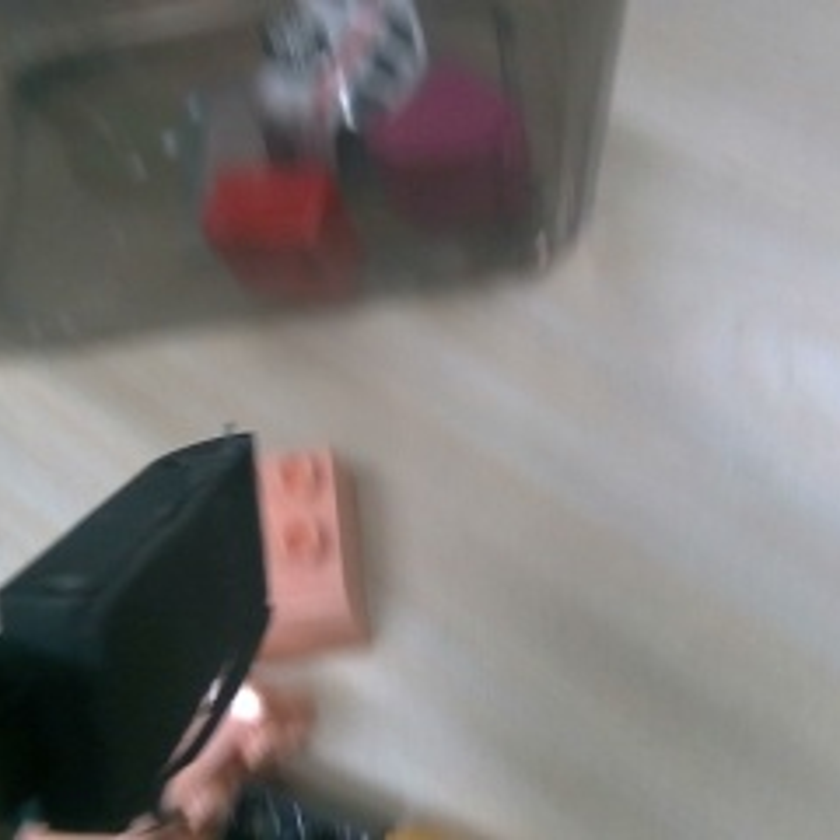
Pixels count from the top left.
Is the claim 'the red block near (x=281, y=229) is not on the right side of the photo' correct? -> Yes
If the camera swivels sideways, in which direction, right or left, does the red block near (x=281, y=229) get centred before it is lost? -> Left
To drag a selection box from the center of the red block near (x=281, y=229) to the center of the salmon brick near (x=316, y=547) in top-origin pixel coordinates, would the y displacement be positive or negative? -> Positive
